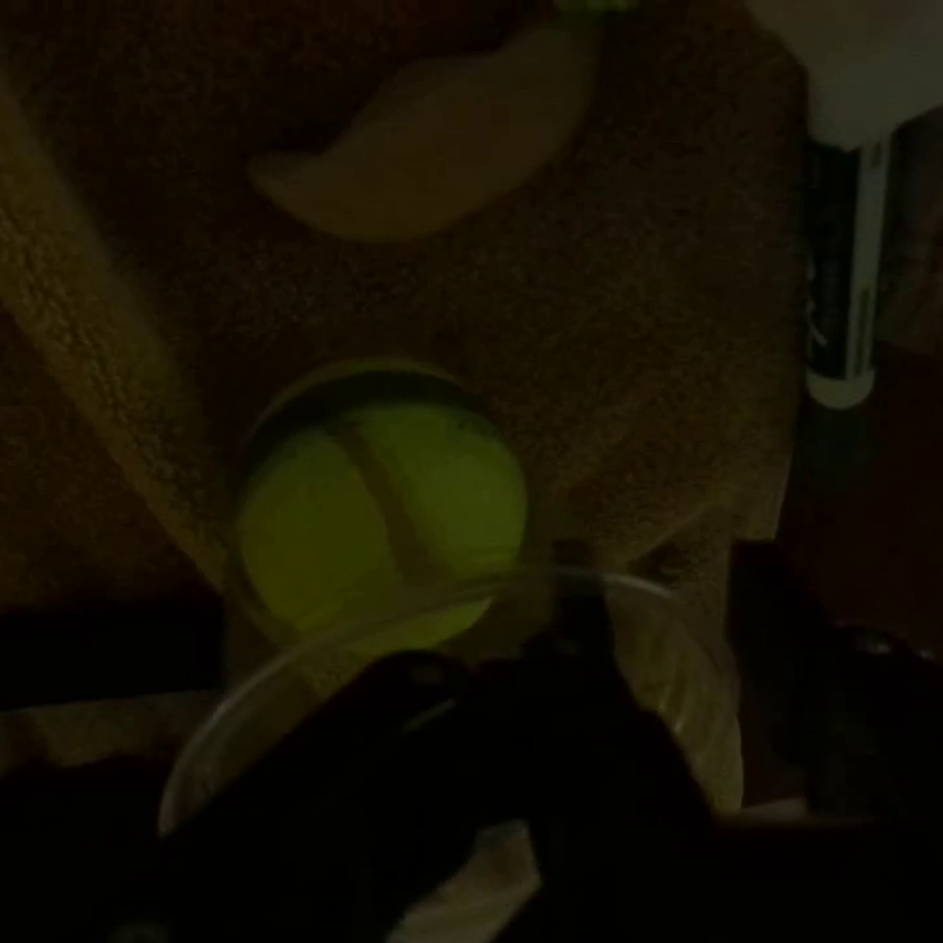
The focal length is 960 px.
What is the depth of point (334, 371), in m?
0.21
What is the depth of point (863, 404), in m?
0.26
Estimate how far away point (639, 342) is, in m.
0.23
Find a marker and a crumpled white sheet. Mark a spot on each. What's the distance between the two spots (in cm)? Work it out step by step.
Marker: at (846, 263), depth ≈ 21.4 cm
Crumpled white sheet: at (922, 60), depth ≈ 16.2 cm
Gap in the image plane ≈ 2.4 cm
Depth gap = 21.4 - 16.2 = 5.2 cm
Straight-line distance = √(gap in the image plane² + depth gap²) = √(2.4² + 5.2²) = 5.7 cm
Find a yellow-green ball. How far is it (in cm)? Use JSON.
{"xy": [385, 511], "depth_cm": 19.2}
